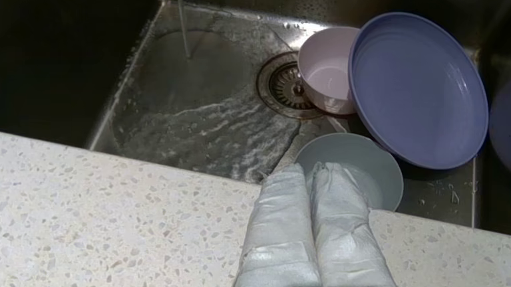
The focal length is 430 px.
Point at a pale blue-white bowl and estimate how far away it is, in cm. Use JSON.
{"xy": [369, 165], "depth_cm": 49.5}
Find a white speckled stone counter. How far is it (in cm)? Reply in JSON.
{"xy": [36, 232], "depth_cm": 24.7}
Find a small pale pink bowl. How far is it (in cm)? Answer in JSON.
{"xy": [326, 66], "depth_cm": 59.0}
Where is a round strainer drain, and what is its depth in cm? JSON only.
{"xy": [281, 87], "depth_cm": 58.5}
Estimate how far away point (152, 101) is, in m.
0.58
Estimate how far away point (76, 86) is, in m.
0.49
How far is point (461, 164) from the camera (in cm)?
48.8
